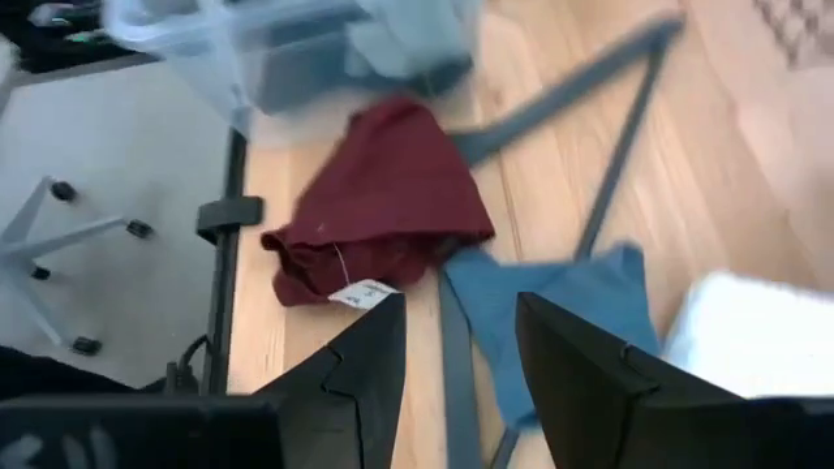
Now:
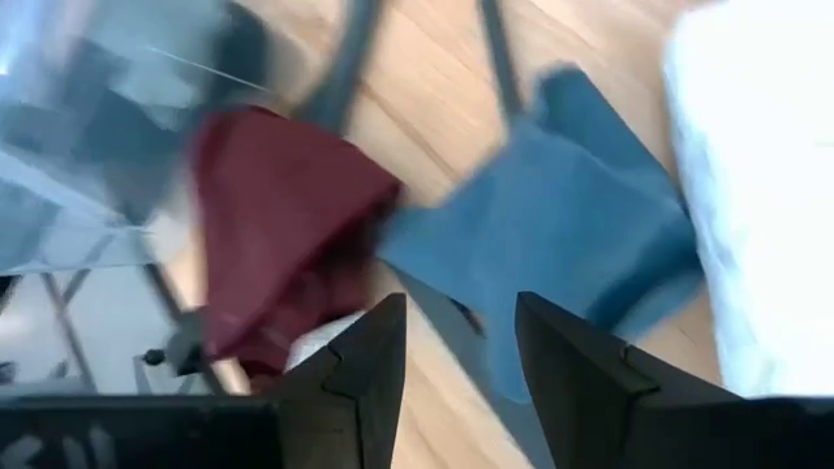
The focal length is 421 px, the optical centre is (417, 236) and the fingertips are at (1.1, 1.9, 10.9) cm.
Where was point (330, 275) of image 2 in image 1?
[410, 255]
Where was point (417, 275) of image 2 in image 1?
[462, 299]
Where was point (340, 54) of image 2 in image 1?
[498, 127]
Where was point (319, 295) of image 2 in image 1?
[396, 261]
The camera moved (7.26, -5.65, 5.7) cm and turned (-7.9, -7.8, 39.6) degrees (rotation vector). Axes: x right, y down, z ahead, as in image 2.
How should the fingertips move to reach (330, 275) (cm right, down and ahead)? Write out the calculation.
Match in image 1: (410, 255)
Lens distortion: small
With the camera's turn undone = (410, 255) rotated by (7.9, 7.8, -39.6) degrees = (458, 182)
Disparity in x = 458 - 330 = 128 px
Pixels from centre = 458 - 417 = 41 px
Depth = (focal length * move right - pixels from centre * move ahead) / disparity = (421 * 7.26 - 41 * 5.7) / 128 = (3056.46 - 233.7) / 128 = 2822.76 / 128 = 22.1 cm
Right of the camera = (x - centre x) * depth / focal length = (330 - 417) * 22.1 / 421 = -4.6 cm
Down from the camera = (y - centre y) * depth / focal length = (275 - 236) * 22.1 / 421 = 2.0 cm
Offset = (right, down, depth) - fingertips = (-4.6, 2.0, 22.1) - (1.1, 1.9, 10.9) = (-5.7, 0.1, 11.2) cm
Between the fingers? no
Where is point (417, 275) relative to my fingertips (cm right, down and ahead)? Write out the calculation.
Match in image 1: (462, 299)
Lens distortion: small
With the camera's turn undone = (462, 299) rotated by (7.9, 7.8, -39.6) degrees = (528, 182)
Disparity in x = 528 - 417 = 111 px
Pixels from centre = 528 - 417 = 111 px
Depth = (focal length * move right - pixels from centre * move ahead) / disparity = (421 * 7.26 - 111 * 5.7) / 111 = (3056.46 - 632.7) / 111 = 2423.76 / 111 = 21.8 cm
Right of the camera = (x - centre x) * depth / focal length = (417 - 417) * 21.8 / 421 = 0.0 cm
Down from the camera = (y - centre y) * depth / focal length = (275 - 236) * 21.8 / 421 = 2.0 cm
Offset = (right, down, depth) - fingertips = (0.0, 2.0, 21.8) - (1.1, 1.9, 10.9) = (-1.1, 0.1, 10.9) cm
Between the fingers? no
